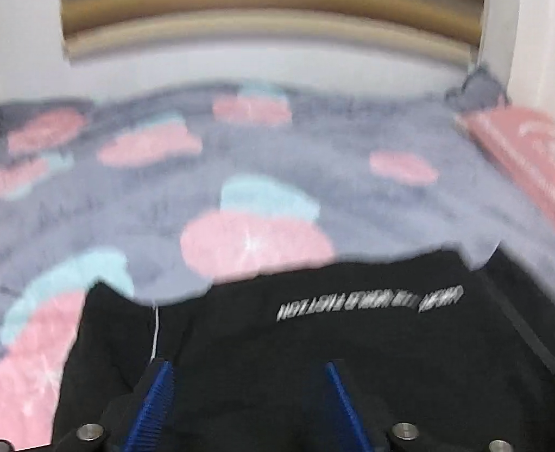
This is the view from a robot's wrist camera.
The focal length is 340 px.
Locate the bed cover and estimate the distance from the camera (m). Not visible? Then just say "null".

(x=161, y=209), 0.54m

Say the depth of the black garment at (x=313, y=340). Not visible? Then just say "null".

0.23m

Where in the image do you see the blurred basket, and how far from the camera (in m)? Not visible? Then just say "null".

null

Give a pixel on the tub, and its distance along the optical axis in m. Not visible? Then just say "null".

null

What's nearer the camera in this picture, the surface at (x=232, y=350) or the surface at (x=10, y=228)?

the surface at (x=232, y=350)

